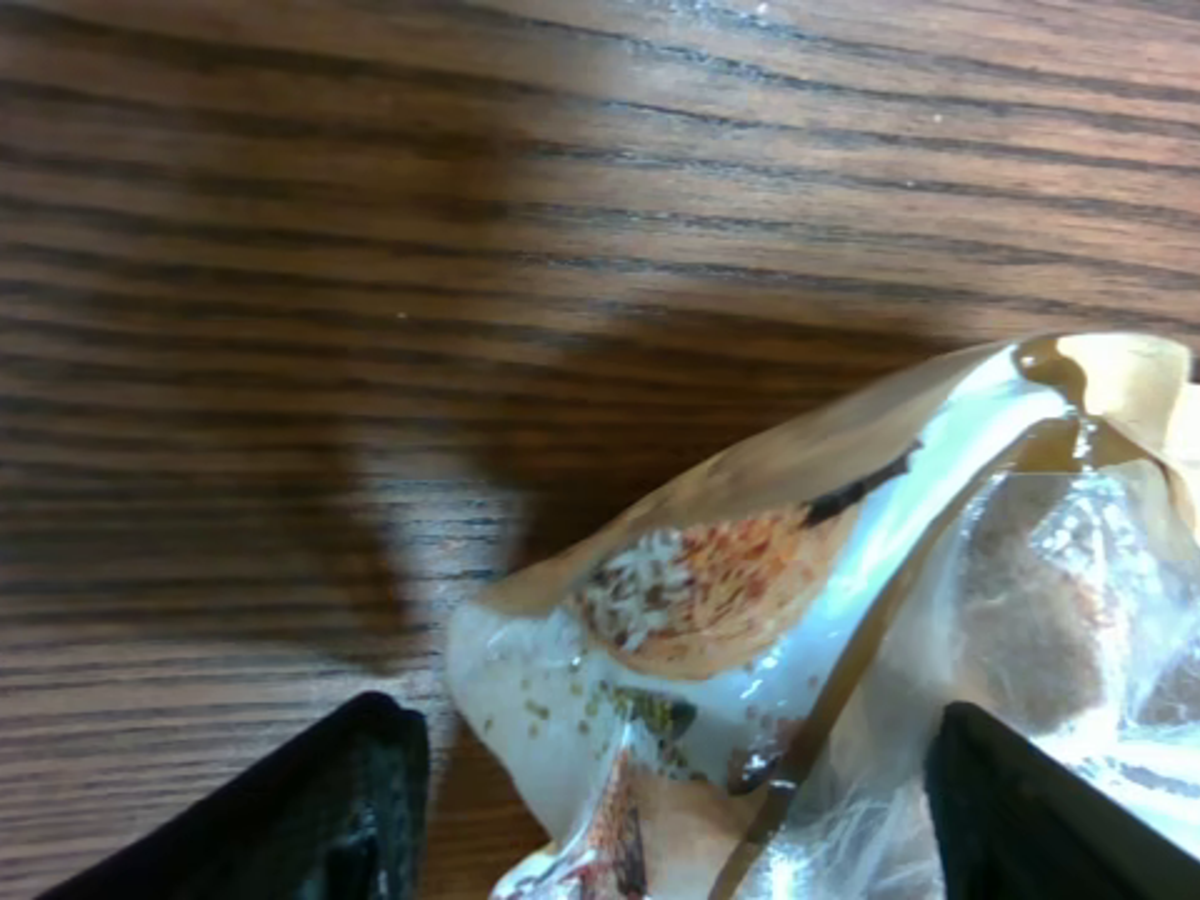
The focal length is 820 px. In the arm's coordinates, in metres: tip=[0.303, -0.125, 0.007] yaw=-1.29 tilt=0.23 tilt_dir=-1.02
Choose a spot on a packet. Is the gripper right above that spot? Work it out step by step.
Packet: at (1108, 548)
Spot straight below the gripper: (662, 739)
Error right in the image ~ 0.061 m
Error up in the image ~ 0.016 m
Image right, in the arm's axes = (cos(yaw), sin(yaw)) = (cos(-1.29), sin(-1.29)) = (0.277, -0.961)
Image up, in the arm's axes = (-sin(yaw), cos(yaw)) = (0.961, 0.277)
Move = error right * image right + error up * image up = 0.061 * (0.277, -0.961) + 0.016 * (0.961, 0.277) = (0.032, -0.054) m
New position = tip + move = (0.303, -0.125) + (0.032, -0.054) = (0.335, -0.179) m
Length of the move = sqrt(0.032**2 + (-0.054)**2) = 0.063 m
Lined up (within 0.02 m)? 0.063 >= 0.02, so no
